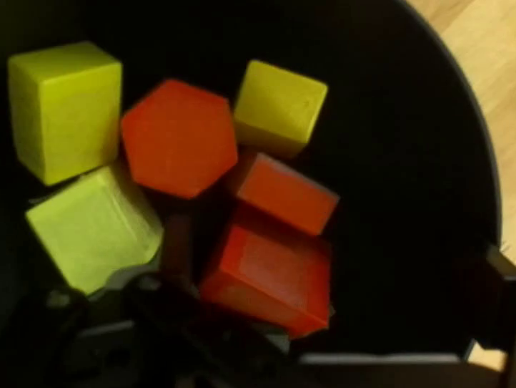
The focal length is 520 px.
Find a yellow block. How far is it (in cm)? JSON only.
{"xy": [66, 117], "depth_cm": 15.2}
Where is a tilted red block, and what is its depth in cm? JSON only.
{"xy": [274, 276], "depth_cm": 16.8}
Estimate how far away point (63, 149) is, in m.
0.16
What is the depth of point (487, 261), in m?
0.13
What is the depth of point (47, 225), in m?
0.17
